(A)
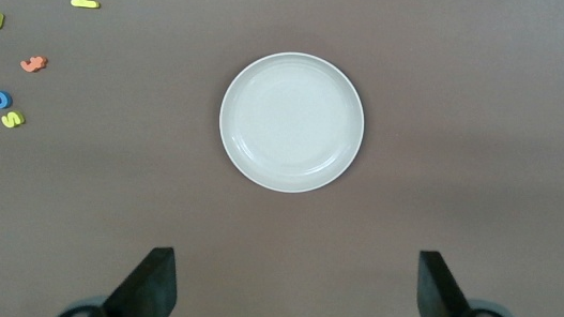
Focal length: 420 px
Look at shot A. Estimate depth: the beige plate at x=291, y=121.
I'd say 59.1 cm.
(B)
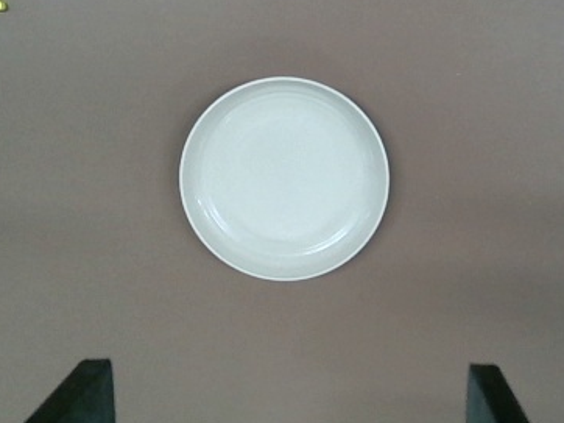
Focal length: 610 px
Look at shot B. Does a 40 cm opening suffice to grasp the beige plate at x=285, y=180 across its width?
yes
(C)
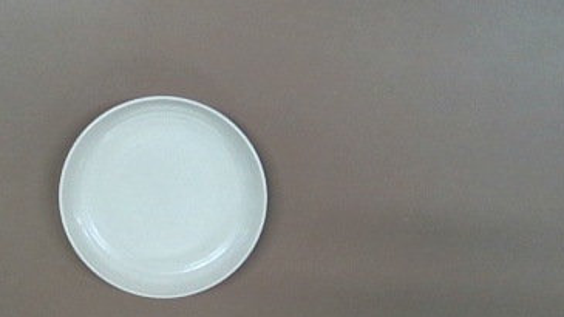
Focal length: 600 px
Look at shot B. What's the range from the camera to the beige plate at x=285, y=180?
Maybe 59.3 cm.
